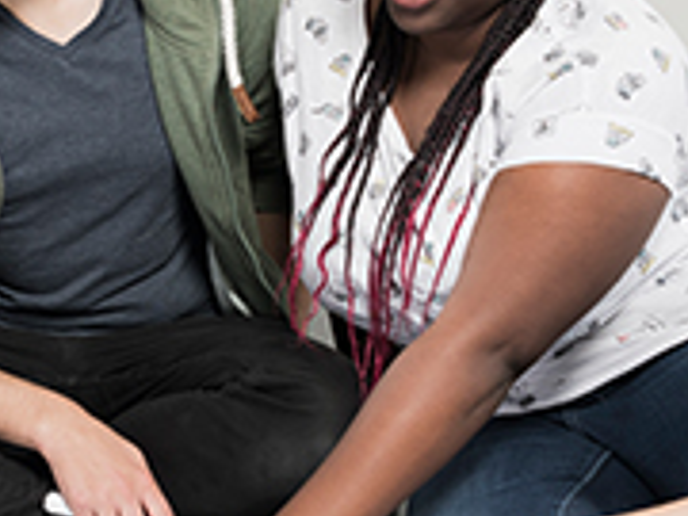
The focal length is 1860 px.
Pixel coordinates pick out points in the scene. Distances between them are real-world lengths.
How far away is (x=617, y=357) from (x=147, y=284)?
1.79 ft

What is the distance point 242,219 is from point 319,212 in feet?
0.65

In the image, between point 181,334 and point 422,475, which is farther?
point 181,334

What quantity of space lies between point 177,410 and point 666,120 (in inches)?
23.6

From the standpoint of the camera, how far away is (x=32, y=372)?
76.8 inches

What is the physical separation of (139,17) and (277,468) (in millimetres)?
496

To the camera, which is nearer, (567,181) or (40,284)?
(567,181)

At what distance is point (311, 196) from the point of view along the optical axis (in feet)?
5.88

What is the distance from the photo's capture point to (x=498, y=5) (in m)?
1.66

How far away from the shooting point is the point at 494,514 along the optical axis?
1.64 m

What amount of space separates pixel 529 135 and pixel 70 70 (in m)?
0.59

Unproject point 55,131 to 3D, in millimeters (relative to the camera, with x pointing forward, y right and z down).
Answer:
(1926, -302, -132)

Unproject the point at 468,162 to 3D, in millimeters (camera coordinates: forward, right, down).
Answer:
(1665, 107, -84)

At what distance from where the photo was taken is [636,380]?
5.72 feet

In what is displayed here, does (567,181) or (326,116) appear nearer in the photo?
(567,181)

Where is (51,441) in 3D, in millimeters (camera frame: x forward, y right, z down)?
(1775, -283, 178)

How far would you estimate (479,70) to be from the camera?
165 cm

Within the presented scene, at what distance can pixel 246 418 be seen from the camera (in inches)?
73.6

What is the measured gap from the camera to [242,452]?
1858 mm

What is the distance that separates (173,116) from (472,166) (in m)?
0.39

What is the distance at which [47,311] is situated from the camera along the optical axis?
2.03 m
